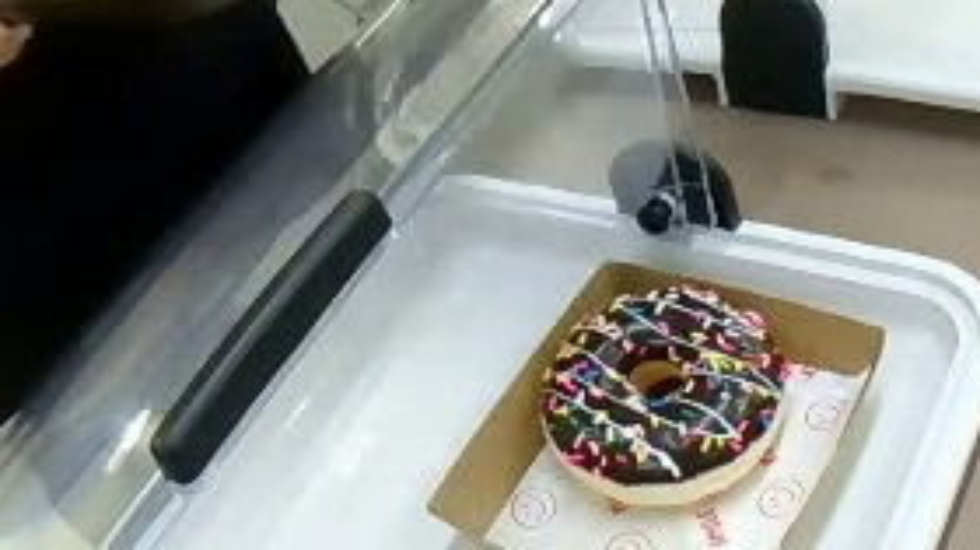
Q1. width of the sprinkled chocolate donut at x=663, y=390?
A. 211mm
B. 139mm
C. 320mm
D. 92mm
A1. D. 92mm

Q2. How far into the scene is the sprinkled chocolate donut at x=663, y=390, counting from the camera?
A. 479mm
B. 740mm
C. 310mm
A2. A. 479mm

